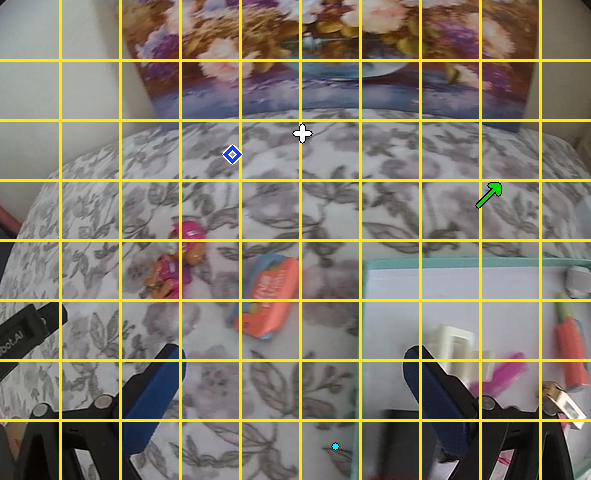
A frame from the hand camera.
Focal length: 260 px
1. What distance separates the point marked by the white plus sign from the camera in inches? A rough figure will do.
13
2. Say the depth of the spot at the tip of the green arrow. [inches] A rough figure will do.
9
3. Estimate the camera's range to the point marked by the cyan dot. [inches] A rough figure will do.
6
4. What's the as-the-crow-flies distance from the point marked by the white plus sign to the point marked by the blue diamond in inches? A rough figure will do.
4
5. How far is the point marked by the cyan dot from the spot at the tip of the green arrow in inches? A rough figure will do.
13
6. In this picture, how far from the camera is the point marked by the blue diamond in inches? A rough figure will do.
13
